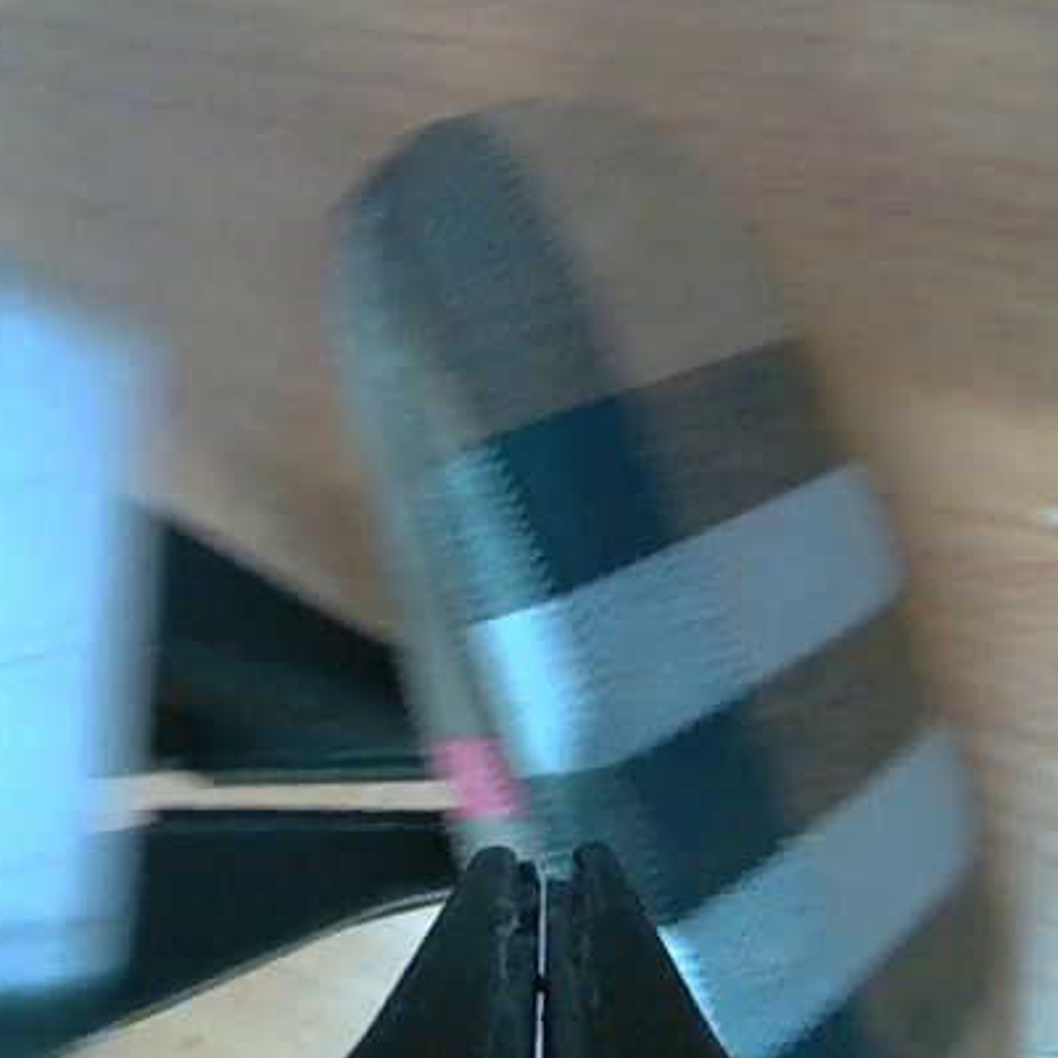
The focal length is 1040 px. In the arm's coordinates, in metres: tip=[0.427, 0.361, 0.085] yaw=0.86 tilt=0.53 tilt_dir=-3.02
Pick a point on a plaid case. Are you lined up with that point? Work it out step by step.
Plaid case: at (676, 616)
Going straight down, the gripper lands at: (726, 685)
Offset right in the image ≈ 0.006 m (as if seen from straight overhead; perspective puts the point's pixel left of the landing spot)
Offset up in the image ≈ 0.021 m
Image right, in the arm's axes = (cos(yaw), sin(yaw)) = (cos(0.86), sin(0.86)) = (0.652, 0.758)
Image up, in the arm's axes = (-sin(yaw), cos(yaw)) = (-0.758, 0.652)
Move = offset right * image right + offset up * image up = 0.006 * (0.652, 0.758) + 0.021 * (-0.758, 0.652) = (-0.012, 0.018) m
Goal = tip + move = (0.427, 0.361) + (-0.012, 0.018) = (0.415, 0.379) m
Distance to move = sqrt((-0.012)^2 + 0.018^2) = 0.022 m
Lined up (within 0.02 m)? 0.022 >= 0.02, so no
